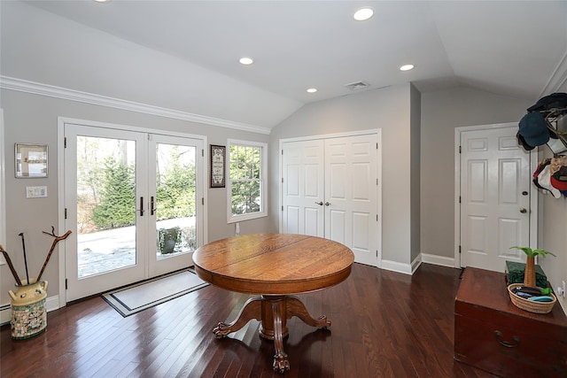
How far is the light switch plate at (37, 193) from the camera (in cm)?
264.8
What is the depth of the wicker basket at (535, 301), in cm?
178.5
